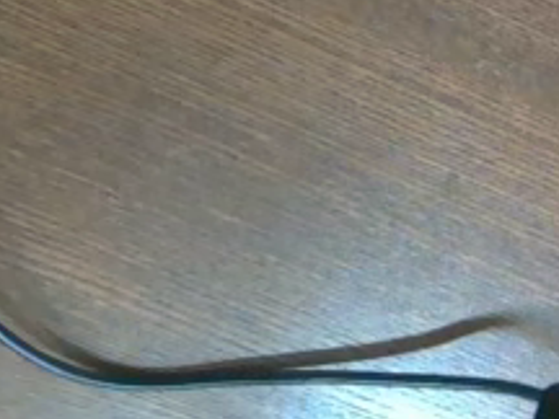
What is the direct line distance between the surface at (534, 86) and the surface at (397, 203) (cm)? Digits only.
6.1
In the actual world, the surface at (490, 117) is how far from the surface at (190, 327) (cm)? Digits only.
12.3
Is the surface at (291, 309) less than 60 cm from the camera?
Yes
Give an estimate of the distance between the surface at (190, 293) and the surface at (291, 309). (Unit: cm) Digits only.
3.5
